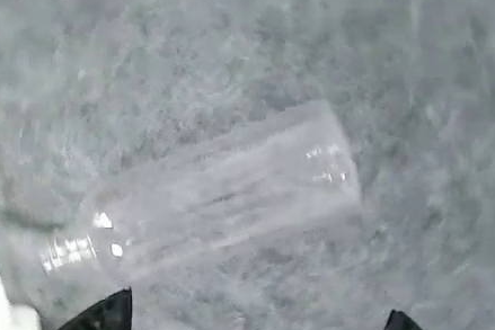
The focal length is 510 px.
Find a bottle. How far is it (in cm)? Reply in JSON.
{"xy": [279, 174], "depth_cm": 19.5}
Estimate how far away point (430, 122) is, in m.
0.19
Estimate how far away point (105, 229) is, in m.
0.21
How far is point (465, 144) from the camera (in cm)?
18.8
